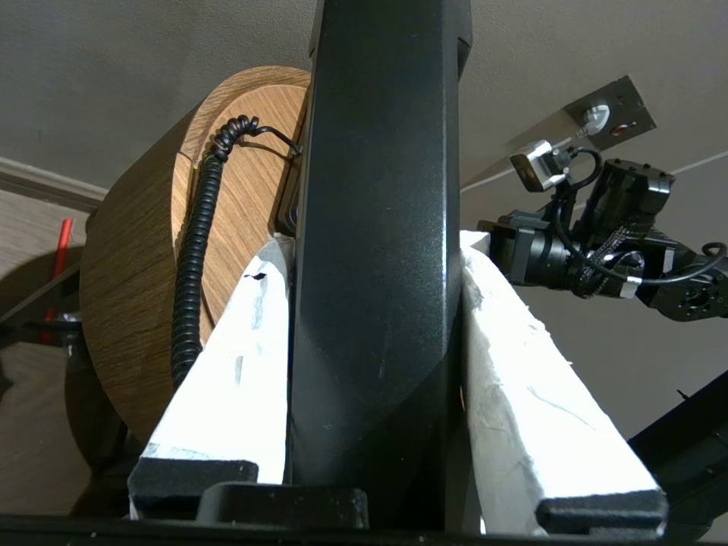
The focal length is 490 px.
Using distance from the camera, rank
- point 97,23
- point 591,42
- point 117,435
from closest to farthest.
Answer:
point 97,23, point 591,42, point 117,435

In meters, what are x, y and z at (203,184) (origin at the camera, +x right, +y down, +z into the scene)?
(-0.113, -0.063, 0.345)

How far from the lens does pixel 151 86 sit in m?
0.593

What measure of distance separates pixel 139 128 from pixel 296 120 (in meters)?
0.328

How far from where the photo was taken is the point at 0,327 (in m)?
0.685

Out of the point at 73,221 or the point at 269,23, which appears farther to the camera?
the point at 73,221

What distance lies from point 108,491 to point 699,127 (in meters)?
1.117

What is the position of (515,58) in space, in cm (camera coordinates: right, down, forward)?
(19.3, -27.5, 65.1)

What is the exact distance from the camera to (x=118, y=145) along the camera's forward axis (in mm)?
695

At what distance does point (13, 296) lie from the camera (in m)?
0.724

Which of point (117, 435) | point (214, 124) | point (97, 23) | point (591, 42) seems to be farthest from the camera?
point (117, 435)

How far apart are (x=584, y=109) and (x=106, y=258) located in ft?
2.260

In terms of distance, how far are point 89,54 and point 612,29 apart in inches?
24.08

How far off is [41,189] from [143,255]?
1.880 ft

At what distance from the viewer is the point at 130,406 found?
36.4 centimetres

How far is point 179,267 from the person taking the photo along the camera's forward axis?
12.37 inches

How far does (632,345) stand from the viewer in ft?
3.065

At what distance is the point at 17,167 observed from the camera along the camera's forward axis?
0.713 meters

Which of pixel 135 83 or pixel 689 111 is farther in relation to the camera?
pixel 689 111

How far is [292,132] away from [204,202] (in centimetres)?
14.2

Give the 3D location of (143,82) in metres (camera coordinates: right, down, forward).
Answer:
(-0.268, -0.232, 0.585)

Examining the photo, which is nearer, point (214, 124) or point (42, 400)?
point (214, 124)

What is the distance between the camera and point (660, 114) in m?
0.790
